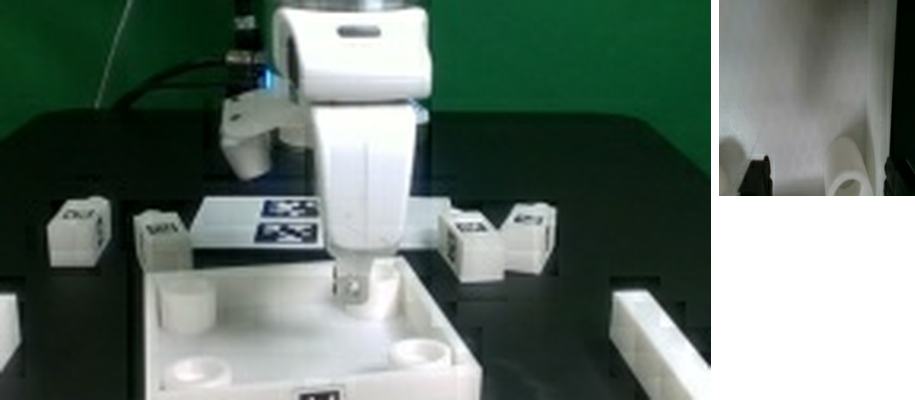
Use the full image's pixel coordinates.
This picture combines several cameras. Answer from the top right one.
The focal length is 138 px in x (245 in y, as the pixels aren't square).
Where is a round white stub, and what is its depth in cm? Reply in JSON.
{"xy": [848, 171], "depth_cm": 9.3}
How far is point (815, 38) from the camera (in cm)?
10.1
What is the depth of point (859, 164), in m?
0.098
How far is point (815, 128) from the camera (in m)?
0.114
